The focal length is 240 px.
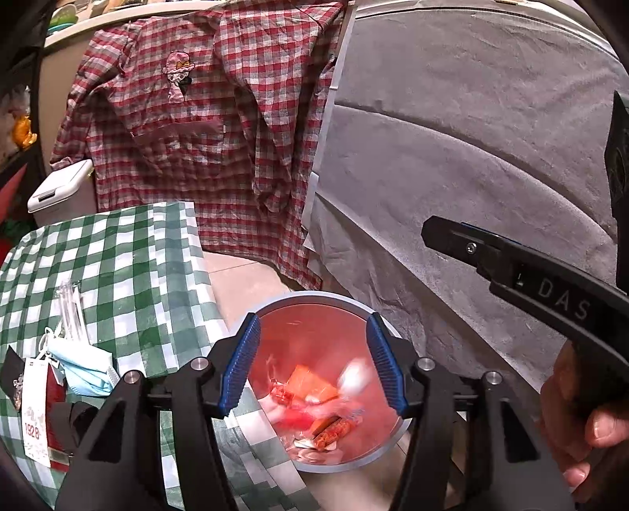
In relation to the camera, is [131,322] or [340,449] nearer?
[131,322]

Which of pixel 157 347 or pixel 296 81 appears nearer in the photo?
pixel 157 347

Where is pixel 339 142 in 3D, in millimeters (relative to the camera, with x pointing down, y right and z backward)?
(-207, 44, -405)

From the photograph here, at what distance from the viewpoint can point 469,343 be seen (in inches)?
10.10

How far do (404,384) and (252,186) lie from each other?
581 millimetres

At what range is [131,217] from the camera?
345mm

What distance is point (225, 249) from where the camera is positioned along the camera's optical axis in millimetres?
751

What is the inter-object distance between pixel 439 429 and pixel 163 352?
0.252m

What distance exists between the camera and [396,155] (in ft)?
1.022

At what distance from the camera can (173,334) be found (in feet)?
0.719

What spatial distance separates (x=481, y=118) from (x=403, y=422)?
0.362 m

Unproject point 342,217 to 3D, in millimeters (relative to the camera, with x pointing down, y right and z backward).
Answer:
(-72, 49, -440)

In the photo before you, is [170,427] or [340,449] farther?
[340,449]

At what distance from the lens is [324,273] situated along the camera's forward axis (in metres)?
0.547

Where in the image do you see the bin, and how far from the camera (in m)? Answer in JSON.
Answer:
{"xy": [356, 462], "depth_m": 0.182}

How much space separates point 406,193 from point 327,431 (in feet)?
1.291

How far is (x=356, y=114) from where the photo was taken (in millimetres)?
355

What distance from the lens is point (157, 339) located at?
21.0 cm
